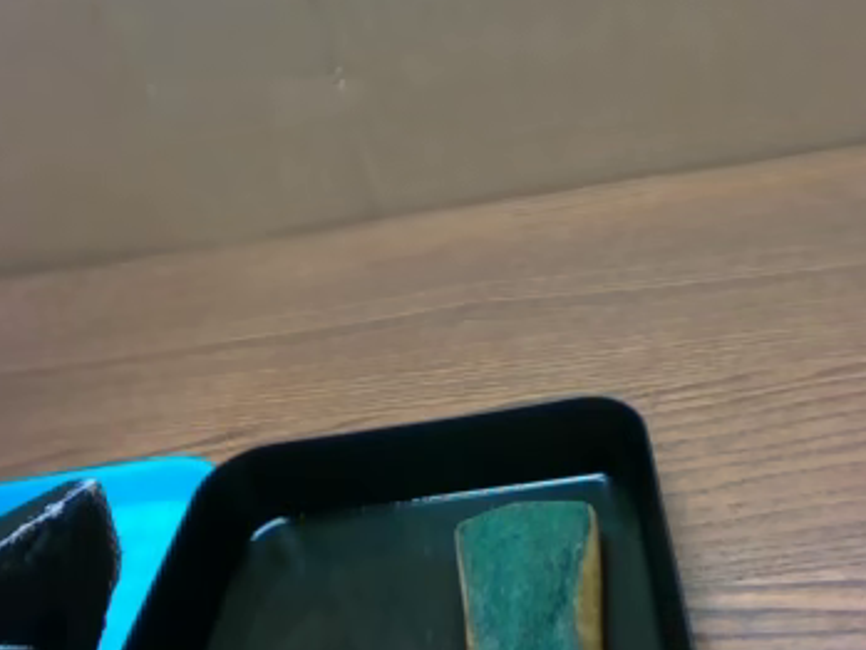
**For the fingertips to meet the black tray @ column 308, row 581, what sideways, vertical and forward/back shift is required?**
The move is 8 cm left, 19 cm down and 16 cm forward.

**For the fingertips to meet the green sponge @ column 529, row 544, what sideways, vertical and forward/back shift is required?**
The move is 1 cm right, 15 cm down and 14 cm forward.

